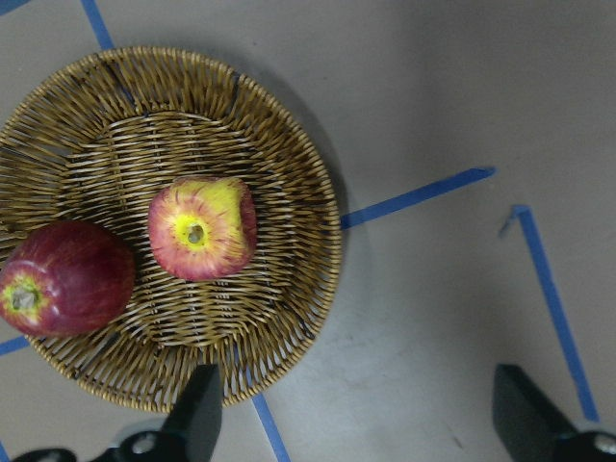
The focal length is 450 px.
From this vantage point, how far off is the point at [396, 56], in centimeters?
31.1

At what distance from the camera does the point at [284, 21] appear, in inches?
12.3

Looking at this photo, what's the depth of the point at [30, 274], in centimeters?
26.8

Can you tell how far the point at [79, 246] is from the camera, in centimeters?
28.5

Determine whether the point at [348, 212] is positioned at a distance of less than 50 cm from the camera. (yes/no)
yes

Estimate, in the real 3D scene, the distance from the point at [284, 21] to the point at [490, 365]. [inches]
11.6

